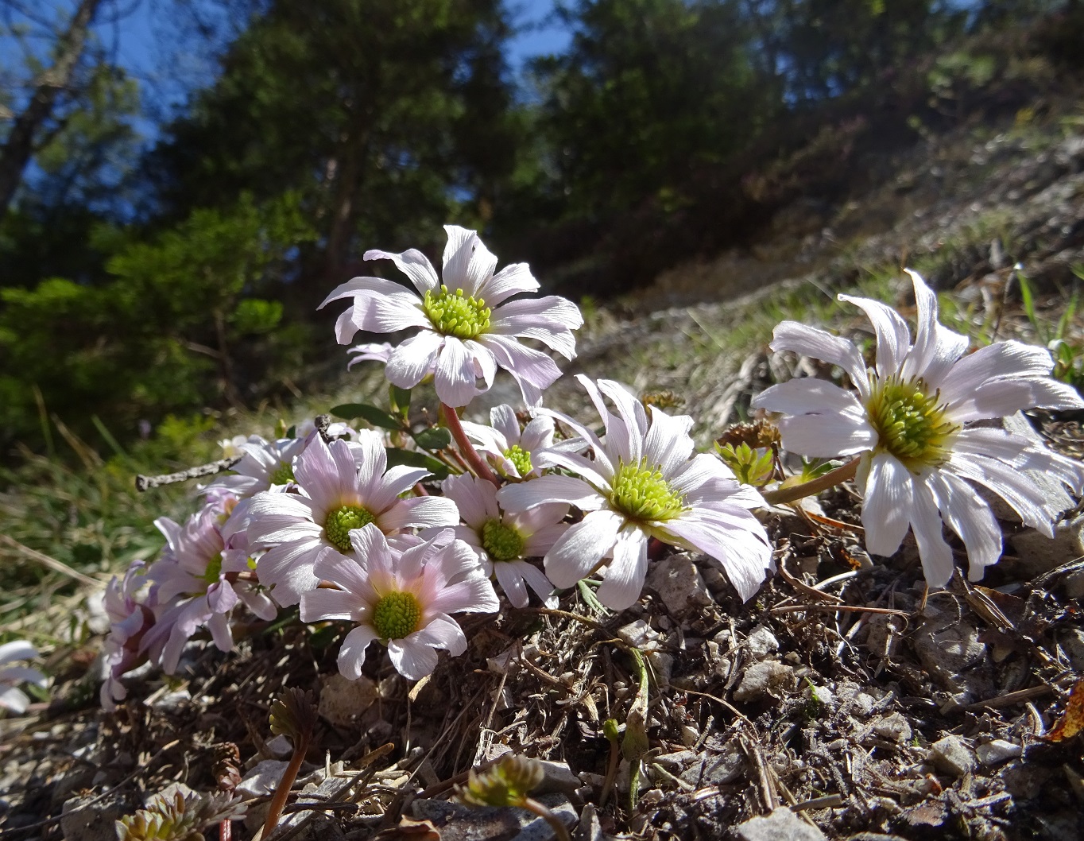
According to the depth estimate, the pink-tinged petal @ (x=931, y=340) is 8.1 centimetres from the camera.
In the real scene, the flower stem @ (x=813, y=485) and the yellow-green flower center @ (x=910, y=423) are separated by 1.2 centimetres, point to point.
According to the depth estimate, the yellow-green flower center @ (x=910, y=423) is 7.8 centimetres from the camera.
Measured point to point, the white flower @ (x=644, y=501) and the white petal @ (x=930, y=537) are 2.7 centimetres apart.
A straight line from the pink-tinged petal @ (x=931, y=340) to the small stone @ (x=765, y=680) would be 4.0 centimetres long.
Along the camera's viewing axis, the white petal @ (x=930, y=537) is 7.1 centimetres out.
